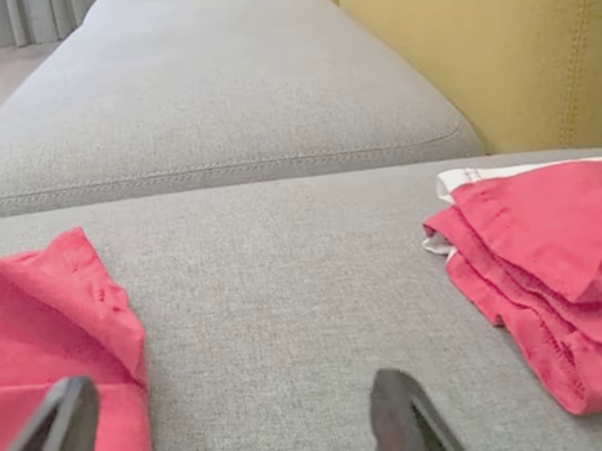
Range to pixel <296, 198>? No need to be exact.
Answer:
17in from the camera.
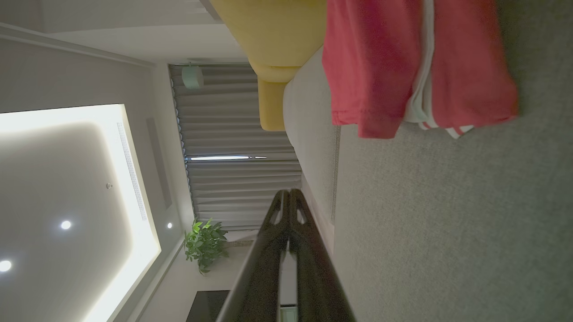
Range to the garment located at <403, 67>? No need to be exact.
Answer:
5in from the camera.
